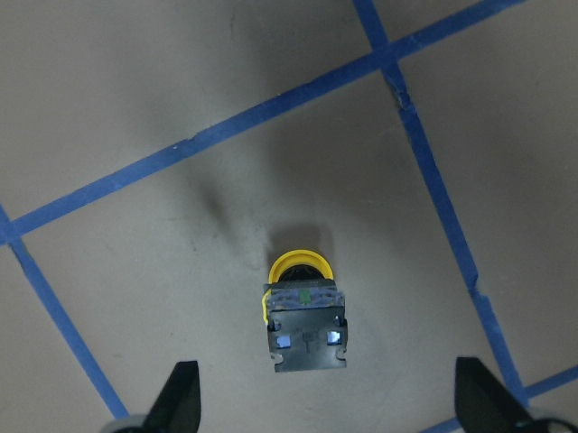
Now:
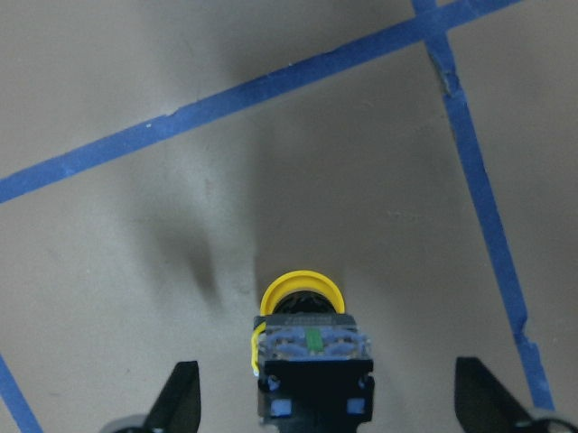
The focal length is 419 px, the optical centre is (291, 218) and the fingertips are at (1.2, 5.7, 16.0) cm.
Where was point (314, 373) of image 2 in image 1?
[304, 317]
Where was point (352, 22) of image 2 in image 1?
[324, 59]
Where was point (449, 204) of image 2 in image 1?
[409, 192]
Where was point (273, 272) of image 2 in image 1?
[278, 251]
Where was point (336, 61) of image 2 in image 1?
[314, 89]
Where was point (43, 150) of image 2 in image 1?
[97, 171]
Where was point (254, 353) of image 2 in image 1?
[264, 310]
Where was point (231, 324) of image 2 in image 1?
[247, 294]
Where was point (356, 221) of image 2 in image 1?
[338, 209]
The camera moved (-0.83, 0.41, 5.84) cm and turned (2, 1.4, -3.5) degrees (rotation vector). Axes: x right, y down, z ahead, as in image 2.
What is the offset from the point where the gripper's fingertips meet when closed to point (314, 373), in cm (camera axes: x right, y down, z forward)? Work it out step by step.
In image 1: (304, 317)
Lens distortion: small
Corrected for the turn = (304, 317) rotated by (-2, -1.4, 3.5) degrees = (287, 333)
Shift in y = 333 - 373 = -40 px
Pixels from centre = 333 - 218 = 115 px
Depth = (focal length * move down - pixels from centre * move ahead) / shift = (419 * 0.41 - 115 * 5.84) / (-40) = (171.79 - 671.6) / (-40) = -499.81 / (-40) = 12.5 cm
Right of the camera = (x - centre x) * depth / focal length = (314 - 291) * 12.5 / 419 = 0.7 cm
Down from the camera = (y - centre y) * depth / focal length = (373 - 218) * 12.5 / 419 = 4.6 cm
Offset = (right, down, depth) - fingertips = (0.7, 4.6, 12.5) - (1.2, 5.7, 16.0) = (-0.5, -1.1, -3.5) cm
Between the fingers? maybe
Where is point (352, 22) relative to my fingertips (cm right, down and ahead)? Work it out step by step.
In image 1: (324, 59)
Lens distortion: small
Corrected for the turn = (324, 59) rotated by (-2, -1.4, 3.5) degrees = (322, 78)
Shift in y = 78 - 22 = 56 px
Pixels from centre = 78 - 218 = -140 px
Depth = (focal length * move down - pixels from centre * move ahead) / shift = (419 * 0.41 - (-140) * 5.84) / 56 = (171.79 - (-817.6)) / 56 = 989.39 / 56 = 17.7 cm
Right of the camera = (x - centre x) * depth / focal length = (352 - 291) * 17.7 / 419 = 2.6 cm
Down from the camera = (y - centre y) * depth / focal length = (22 - 218) * 17.7 / 419 = -8.3 cm
Offset = (right, down, depth) - fingertips = (2.6, -8.3, 17.7) - (1.2, 5.7, 16.0) = (1.4, -14.0, 1.7) cm
Between the fingers? no
